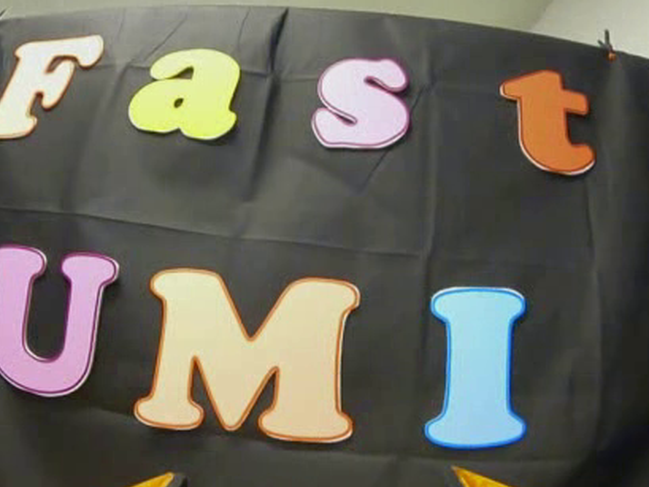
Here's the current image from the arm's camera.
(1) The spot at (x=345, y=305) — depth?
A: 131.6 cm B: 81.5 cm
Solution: B
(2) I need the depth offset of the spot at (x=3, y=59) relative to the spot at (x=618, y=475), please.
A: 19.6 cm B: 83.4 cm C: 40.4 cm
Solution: C
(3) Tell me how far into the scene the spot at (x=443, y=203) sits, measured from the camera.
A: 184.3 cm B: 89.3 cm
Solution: B
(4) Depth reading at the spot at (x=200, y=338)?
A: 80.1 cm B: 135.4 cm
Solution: A
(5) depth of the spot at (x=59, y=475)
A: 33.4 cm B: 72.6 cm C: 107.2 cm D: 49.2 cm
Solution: B
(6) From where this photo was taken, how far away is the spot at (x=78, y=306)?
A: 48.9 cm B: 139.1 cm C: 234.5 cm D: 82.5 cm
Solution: D
